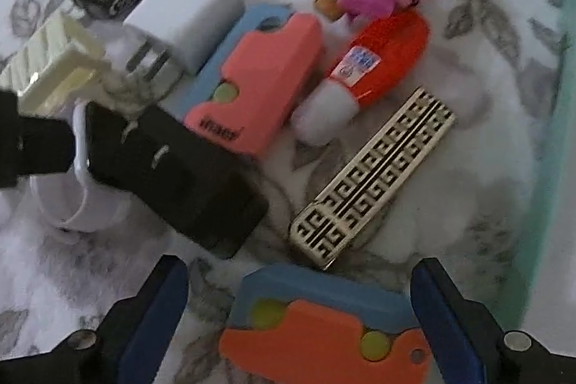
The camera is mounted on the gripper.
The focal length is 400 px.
Suppose the gold patterned bar stays put and the salmon toy gets nudged toward it. Seen from the camera, does the salmon toy slide left or right?
a. left
b. right
-> b.
Reading the photo as a north-up map, which of the gold patterned bar or the red glue tube would you reach first when walking in from its southern edge?
a. the red glue tube
b. the gold patterned bar
-> b.
From the camera's view, does putting your hand on the left side of the gold patterned bar and pushing move the gold patterned bar toward the salmon toy?
a. no
b. yes
-> a.
